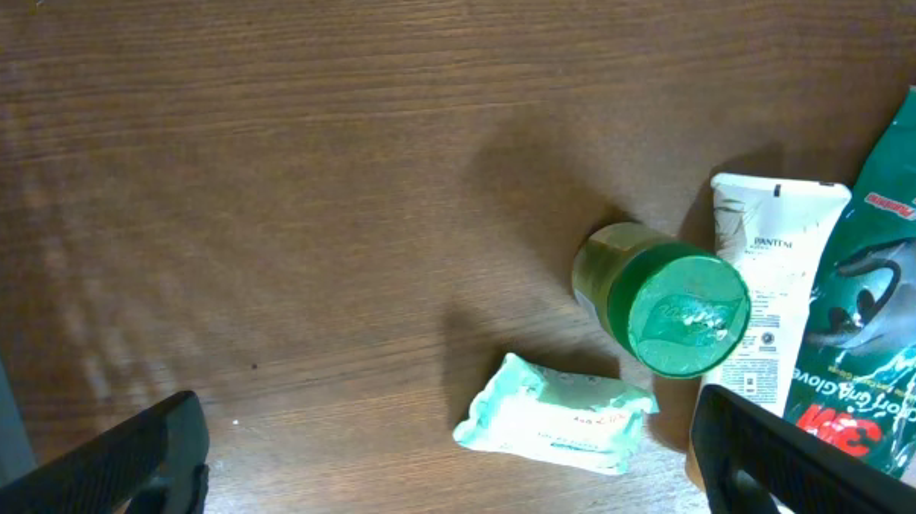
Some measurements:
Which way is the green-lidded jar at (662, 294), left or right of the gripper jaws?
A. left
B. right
B
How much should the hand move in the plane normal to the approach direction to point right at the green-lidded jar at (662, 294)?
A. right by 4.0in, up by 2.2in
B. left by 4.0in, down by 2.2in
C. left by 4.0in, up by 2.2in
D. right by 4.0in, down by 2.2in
D
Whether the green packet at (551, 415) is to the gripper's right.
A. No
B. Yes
B
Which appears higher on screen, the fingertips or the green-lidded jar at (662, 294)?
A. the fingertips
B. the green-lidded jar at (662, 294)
B
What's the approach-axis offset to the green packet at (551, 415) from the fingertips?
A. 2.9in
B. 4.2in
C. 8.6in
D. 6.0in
D
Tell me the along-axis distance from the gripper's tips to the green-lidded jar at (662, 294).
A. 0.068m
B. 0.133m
B
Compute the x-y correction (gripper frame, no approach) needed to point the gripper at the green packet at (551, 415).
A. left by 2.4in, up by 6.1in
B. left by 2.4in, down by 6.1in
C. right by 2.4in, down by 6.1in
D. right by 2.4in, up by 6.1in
C
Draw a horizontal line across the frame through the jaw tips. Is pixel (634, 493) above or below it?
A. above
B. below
B
